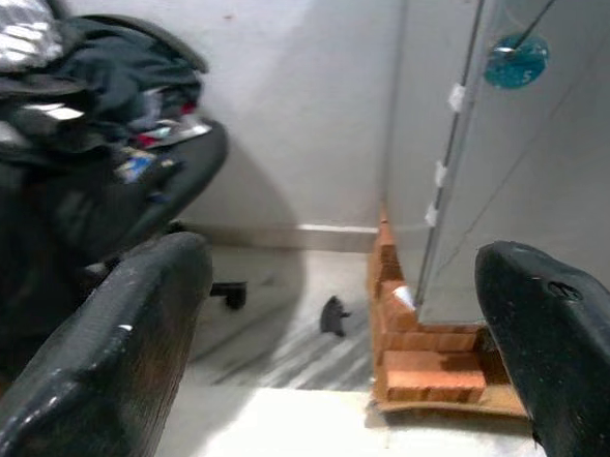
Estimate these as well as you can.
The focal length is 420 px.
Of the spot at pixel (503,200) and the spot at pixel (203,429), the one sitting further away is the spot at pixel (203,429).
The spot at pixel (406,421) is at a depth of eighty-seven centimetres.
The camera depth at the spot at pixel (589,359) is six centimetres.
Of the spot at pixel (478,232) and the spot at pixel (170,100), the one with the larger depth is the spot at pixel (170,100).
Seen from the camera, the spot at pixel (591,292) lies at a depth of seven centimetres.
Between the spot at pixel (478,232) and the spot at pixel (589,359), the distance is sixty-five centimetres.
The vector from the spot at pixel (591,292) to the spot at pixel (503,200) has a length of sixty-two centimetres.
